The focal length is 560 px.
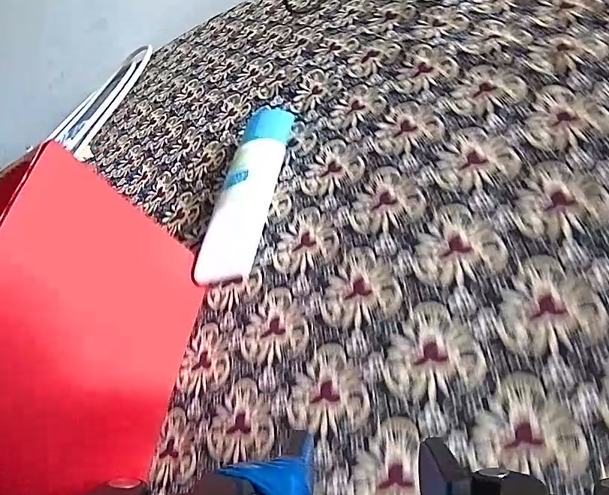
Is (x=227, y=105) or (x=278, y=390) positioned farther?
(x=227, y=105)

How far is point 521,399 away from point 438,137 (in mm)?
151

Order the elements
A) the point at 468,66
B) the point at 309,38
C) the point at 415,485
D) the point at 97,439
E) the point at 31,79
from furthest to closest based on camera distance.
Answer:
the point at 31,79
the point at 309,38
the point at 468,66
the point at 97,439
the point at 415,485

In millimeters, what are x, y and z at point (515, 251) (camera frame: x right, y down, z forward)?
(87, 0, 220)

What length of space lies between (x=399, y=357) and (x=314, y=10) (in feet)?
1.207

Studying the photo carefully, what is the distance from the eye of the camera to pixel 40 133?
0.912m

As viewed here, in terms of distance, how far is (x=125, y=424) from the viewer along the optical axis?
267 mm

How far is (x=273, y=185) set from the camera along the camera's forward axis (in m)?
0.332

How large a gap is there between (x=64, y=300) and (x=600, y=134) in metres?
0.261

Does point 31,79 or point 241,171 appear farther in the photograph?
point 31,79

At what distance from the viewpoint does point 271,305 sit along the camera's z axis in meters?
0.288

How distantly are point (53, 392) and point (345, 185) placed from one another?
0.185 metres

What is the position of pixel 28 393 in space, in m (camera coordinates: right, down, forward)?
(-0.128, 0.062, 0.227)

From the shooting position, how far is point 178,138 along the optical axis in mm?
480

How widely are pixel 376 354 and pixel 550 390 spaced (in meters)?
0.077

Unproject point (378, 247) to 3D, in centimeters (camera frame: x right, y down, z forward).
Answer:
(3.5, 0.0, 26.6)

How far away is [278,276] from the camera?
29.8cm

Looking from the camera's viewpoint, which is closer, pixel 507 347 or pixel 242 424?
pixel 507 347

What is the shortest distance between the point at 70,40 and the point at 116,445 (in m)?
0.660

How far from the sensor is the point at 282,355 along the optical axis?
0.263m

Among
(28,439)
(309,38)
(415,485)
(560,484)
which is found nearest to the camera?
(560,484)

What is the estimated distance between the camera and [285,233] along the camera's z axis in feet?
1.032

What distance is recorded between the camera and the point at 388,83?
0.342m
